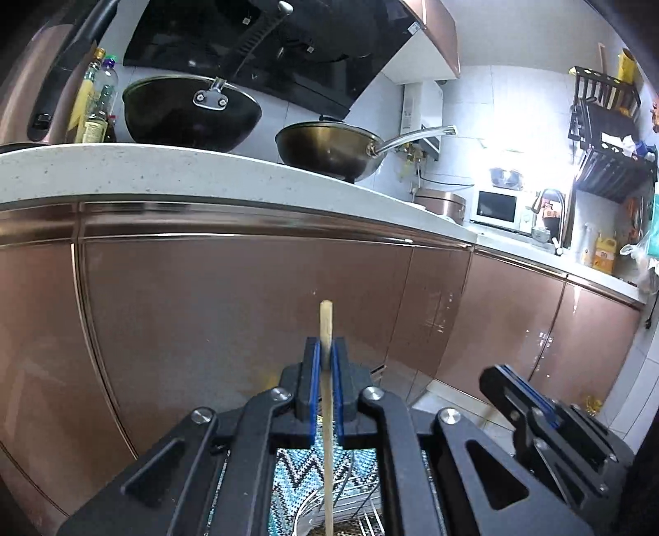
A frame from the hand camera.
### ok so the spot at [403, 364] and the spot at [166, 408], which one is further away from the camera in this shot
The spot at [403, 364].

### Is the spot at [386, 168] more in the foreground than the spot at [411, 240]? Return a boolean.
False

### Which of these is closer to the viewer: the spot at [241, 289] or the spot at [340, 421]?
The spot at [340, 421].

